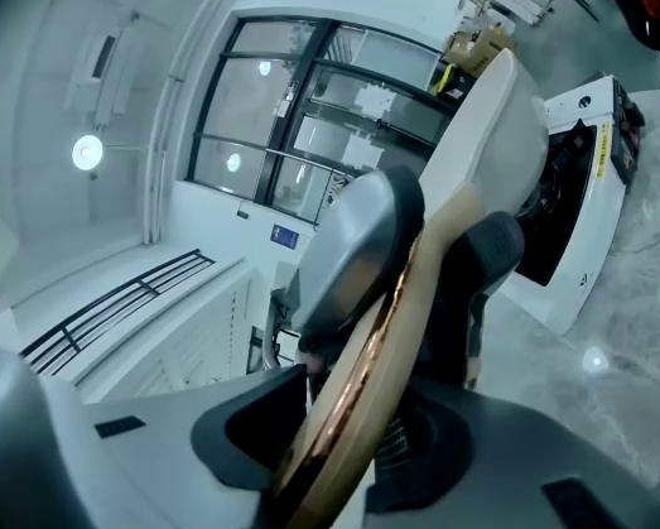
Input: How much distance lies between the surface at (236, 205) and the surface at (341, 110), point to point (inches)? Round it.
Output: 82in
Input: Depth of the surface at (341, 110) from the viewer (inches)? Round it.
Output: 90in
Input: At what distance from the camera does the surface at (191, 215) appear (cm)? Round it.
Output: 293cm
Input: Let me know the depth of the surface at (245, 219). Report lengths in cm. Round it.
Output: 282cm
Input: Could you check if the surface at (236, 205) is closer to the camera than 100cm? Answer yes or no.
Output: no
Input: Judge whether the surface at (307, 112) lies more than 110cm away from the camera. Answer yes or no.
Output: yes
